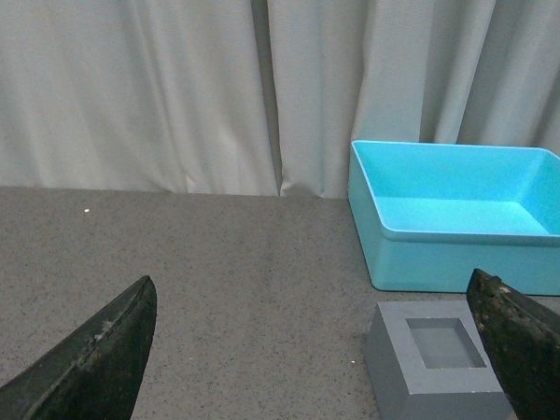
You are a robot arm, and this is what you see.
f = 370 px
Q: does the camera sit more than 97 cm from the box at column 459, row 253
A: no
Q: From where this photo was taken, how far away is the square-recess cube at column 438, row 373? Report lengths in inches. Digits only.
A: 11.2
